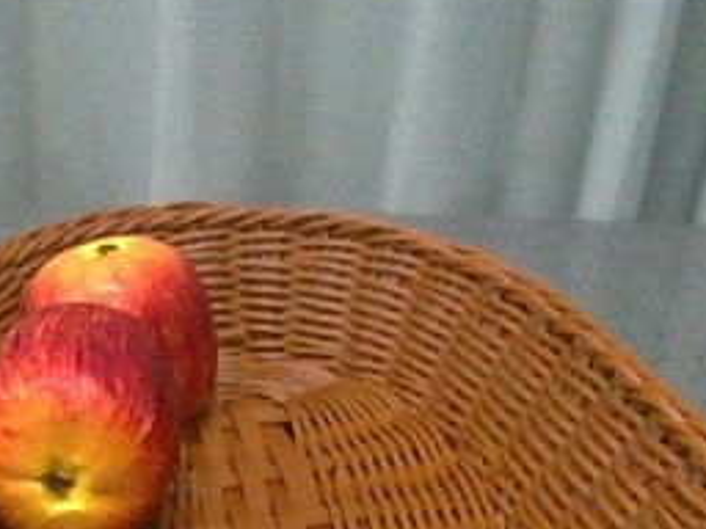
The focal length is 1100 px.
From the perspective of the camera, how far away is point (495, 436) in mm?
391

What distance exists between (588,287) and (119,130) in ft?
0.943

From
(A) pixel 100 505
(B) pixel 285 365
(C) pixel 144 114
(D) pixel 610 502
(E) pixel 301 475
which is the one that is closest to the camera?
(A) pixel 100 505

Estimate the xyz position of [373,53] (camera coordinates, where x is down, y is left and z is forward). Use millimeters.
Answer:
(-122, -10, 680)

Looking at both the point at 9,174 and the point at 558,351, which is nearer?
the point at 558,351

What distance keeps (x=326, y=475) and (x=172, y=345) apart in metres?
0.073

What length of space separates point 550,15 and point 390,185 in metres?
0.132

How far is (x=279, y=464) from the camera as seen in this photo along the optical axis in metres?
0.383

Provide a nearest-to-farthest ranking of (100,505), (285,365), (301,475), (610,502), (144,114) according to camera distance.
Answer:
(100,505), (610,502), (301,475), (285,365), (144,114)

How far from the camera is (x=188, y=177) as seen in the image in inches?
26.43

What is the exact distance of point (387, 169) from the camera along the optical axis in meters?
0.698

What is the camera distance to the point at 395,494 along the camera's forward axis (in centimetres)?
37.5

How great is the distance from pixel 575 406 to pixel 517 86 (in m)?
0.373

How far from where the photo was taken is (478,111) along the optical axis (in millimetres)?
698

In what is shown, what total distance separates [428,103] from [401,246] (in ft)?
0.808

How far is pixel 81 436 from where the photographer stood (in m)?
0.299

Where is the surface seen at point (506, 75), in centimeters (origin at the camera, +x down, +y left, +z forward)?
(-10.9, -8.7, 69.8)

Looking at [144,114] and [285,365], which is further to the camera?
[144,114]

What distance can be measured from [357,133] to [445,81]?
62 millimetres

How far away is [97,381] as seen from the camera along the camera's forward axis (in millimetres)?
303

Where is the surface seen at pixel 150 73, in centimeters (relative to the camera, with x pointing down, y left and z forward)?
(-11.2, 11.9, 65.4)

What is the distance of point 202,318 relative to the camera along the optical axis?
38.4cm

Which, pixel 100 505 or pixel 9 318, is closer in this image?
pixel 100 505
